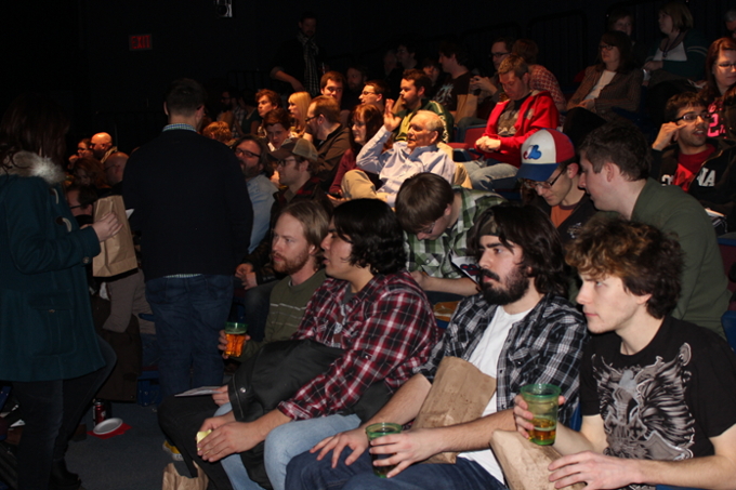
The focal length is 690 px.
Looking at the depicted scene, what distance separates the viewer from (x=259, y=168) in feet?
16.5

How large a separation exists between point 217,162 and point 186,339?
36.6 inches

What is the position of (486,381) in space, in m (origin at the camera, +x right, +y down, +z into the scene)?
(0.37, 0.42, 2.13)

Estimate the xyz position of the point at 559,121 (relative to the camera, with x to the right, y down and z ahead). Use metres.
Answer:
(1.46, -0.94, 5.25)

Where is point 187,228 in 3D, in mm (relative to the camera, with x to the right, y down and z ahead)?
(-912, -82, 3482)

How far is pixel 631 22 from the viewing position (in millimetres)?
6551

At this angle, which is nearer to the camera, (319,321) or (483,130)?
(319,321)

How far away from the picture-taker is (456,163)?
4801 millimetres

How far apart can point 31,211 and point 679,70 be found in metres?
5.26

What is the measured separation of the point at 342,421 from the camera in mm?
2516

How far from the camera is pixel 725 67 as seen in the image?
4.56 meters

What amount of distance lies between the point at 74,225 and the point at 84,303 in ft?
1.15

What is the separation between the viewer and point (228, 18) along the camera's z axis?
12.5 metres

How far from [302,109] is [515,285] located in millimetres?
5237

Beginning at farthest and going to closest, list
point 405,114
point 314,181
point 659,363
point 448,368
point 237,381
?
point 405,114 → point 314,181 → point 237,381 → point 448,368 → point 659,363

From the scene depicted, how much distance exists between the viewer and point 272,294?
332 cm

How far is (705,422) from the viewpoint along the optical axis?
5.52 feet

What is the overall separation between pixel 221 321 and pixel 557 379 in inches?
80.6

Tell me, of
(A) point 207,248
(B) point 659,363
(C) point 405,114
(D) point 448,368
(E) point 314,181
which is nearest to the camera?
(B) point 659,363

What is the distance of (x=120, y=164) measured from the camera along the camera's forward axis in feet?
19.9

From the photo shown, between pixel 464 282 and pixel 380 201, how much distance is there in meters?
0.76

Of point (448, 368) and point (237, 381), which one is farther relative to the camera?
point (237, 381)
